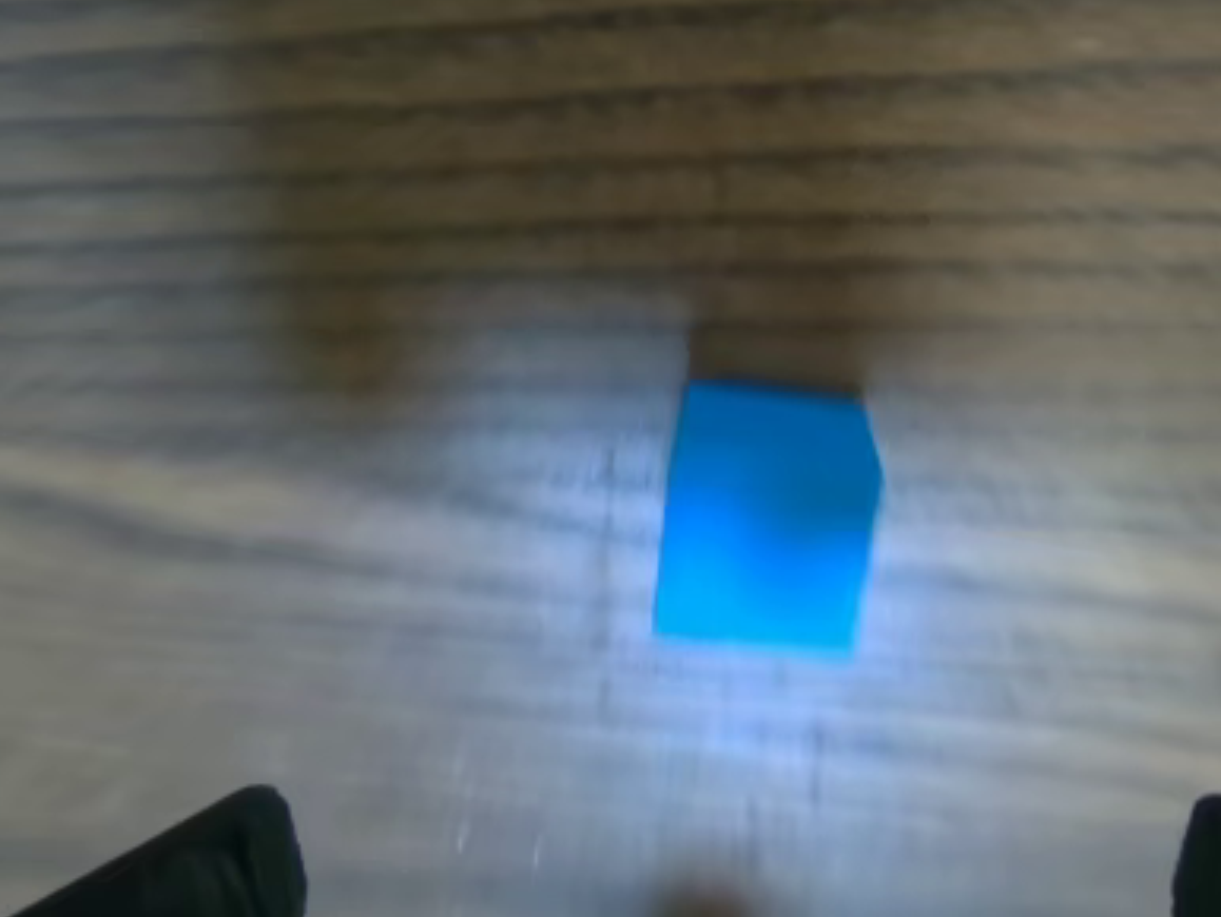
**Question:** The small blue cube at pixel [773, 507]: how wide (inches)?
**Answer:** 1.0 inches.

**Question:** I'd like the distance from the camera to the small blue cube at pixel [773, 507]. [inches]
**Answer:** 5.0 inches.

